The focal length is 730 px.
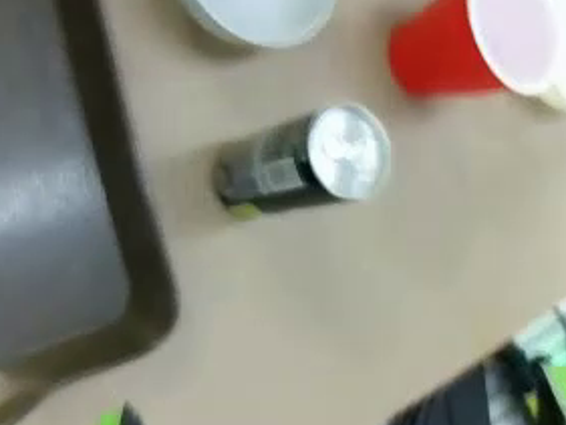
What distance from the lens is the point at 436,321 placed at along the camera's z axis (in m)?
0.570

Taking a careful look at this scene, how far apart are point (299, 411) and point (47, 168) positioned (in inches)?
9.29

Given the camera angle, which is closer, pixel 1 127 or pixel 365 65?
pixel 1 127

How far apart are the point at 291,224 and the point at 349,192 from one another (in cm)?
13.1

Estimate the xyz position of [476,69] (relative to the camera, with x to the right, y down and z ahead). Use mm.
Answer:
(127, -92, 461)

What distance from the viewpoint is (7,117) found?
0.385 meters

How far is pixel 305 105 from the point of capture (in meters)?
0.501

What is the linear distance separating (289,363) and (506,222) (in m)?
0.249

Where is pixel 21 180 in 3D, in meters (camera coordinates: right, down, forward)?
(-0.146, -0.016, 0.389)

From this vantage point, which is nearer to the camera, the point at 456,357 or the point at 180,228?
the point at 180,228

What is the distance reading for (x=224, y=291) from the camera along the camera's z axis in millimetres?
467

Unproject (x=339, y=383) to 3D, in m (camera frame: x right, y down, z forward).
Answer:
(0.040, 0.123, 0.514)

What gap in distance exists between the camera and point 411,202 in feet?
1.846

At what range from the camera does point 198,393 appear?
1.490ft

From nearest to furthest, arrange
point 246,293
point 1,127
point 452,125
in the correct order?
1. point 1,127
2. point 246,293
3. point 452,125

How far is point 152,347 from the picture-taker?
40.4cm

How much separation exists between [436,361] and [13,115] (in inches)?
14.46

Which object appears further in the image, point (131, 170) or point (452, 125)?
point (452, 125)

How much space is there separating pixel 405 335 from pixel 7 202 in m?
0.313

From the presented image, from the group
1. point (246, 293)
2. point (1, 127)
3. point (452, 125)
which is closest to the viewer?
point (1, 127)

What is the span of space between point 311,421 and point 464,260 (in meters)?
0.191

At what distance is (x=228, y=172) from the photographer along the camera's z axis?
1.444ft

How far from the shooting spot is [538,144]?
65.2 cm
